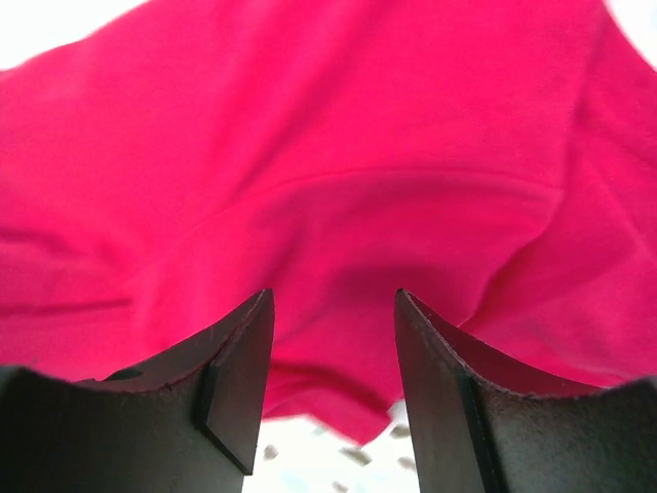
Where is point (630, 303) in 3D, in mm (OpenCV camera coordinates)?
(116, 20, 157)

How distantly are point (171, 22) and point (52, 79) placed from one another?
2.77 inches

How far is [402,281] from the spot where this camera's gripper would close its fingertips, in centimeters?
4.3

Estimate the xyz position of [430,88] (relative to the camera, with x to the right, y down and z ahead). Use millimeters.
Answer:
(37, -65, 159)

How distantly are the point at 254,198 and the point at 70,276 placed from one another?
127mm

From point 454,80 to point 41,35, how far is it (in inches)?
7.98

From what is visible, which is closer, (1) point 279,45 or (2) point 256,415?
(2) point 256,415

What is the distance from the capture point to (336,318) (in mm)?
193

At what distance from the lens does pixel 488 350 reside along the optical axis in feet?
0.295

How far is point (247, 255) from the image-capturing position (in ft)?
0.622

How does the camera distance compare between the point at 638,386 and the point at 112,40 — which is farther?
the point at 112,40

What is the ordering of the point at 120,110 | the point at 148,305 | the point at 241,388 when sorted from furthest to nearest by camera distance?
the point at 148,305
the point at 120,110
the point at 241,388

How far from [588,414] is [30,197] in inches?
10.24

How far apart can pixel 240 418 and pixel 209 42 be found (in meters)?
0.157

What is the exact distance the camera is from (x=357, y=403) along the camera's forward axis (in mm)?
202

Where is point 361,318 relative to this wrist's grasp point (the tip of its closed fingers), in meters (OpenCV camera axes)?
(0.013, 0.013, 0.042)

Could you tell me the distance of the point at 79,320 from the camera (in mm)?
231

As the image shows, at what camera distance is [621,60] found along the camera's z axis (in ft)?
0.492

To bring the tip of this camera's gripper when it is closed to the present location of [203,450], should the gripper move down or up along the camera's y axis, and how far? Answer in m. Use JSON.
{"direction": "down", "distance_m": 0.018}

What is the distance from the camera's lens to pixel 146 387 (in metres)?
0.061

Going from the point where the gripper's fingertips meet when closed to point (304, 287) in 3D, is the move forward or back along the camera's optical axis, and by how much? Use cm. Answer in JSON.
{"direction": "forward", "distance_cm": 4.1}

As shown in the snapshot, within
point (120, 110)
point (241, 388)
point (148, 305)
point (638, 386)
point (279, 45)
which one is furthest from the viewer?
point (148, 305)

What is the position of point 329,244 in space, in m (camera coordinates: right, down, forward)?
(-0.004, -0.004, 0.183)

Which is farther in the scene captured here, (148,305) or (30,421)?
(148,305)

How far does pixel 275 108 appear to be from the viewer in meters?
0.173

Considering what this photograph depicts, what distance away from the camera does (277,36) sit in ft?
0.550

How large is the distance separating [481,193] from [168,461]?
0.141 m
